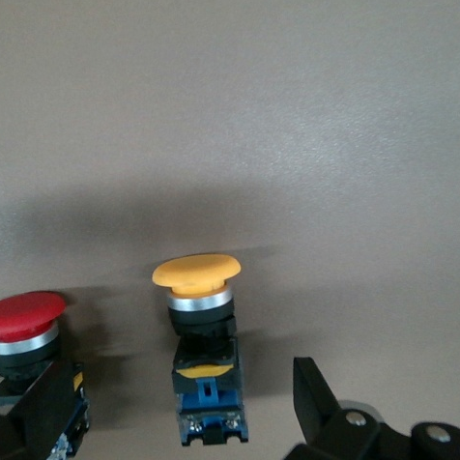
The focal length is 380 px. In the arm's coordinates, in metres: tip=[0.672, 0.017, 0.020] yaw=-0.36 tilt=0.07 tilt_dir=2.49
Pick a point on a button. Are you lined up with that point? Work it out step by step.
Button: at (198, 345)
Going straight down, the gripper lands at: (183, 365)
Offset right in the picture ≈ 0.007 m
Offset up in the picture ≈ 0.009 m
Picture right, in the arm's axes = (cos(yaw), sin(yaw)) = (cos(-0.36), sin(-0.36)) = (0.936, -0.352)
Picture up, in the arm's axes = (-sin(yaw), cos(yaw)) = (0.352, 0.936)
Move = offset right × picture right + offset up × picture up = 0.007 × (0.936, -0.352) + 0.009 × (0.352, 0.936) = (0.010, 0.006) m
Target = tip + move = (0.672, 0.017) + (0.010, 0.006) = (0.682, 0.023) m
Distance to move = √(0.010² + 0.006²) = 0.012 m
Lined up (within 0.02 m)? 0.012 < 0.02, so yes
